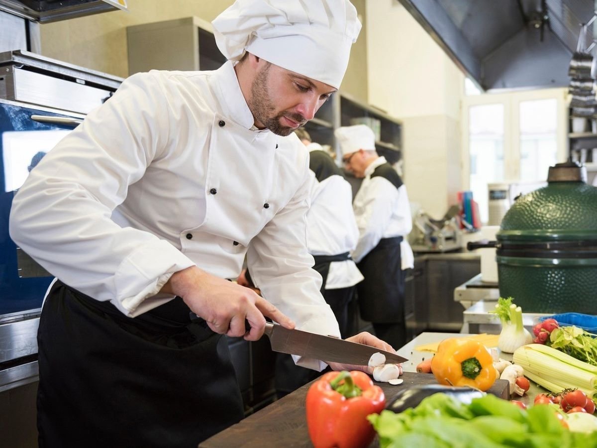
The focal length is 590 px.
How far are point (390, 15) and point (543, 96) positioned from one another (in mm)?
1955

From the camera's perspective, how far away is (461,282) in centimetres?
579

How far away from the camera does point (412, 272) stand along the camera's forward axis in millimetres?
5590

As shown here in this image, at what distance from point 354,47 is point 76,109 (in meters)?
4.61

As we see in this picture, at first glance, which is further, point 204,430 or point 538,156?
point 538,156

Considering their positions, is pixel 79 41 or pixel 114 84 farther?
pixel 79 41

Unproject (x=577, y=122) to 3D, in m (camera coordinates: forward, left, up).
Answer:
(6.54, -3.06, 1.12)

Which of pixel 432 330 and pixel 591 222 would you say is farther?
pixel 432 330

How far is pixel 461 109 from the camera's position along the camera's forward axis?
23.9 feet

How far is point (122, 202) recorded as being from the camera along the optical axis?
126cm

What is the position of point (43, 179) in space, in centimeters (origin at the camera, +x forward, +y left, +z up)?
(110, 47, 8)

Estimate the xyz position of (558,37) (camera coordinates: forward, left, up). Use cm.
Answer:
(375, -164, 118)

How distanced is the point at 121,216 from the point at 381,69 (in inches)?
230

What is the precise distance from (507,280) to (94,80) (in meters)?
1.80

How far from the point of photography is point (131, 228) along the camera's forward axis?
1087 mm

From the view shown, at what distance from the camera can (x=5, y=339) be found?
1.99 metres

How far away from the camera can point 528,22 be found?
341 cm

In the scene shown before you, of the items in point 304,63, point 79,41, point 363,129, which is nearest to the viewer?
point 304,63

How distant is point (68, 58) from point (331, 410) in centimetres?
267

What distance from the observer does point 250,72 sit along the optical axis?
145 cm

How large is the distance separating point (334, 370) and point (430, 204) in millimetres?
5596

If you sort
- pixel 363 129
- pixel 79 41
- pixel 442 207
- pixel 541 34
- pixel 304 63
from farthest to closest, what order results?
pixel 442 207 > pixel 541 34 > pixel 363 129 > pixel 79 41 > pixel 304 63

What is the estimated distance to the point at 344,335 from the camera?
378 cm
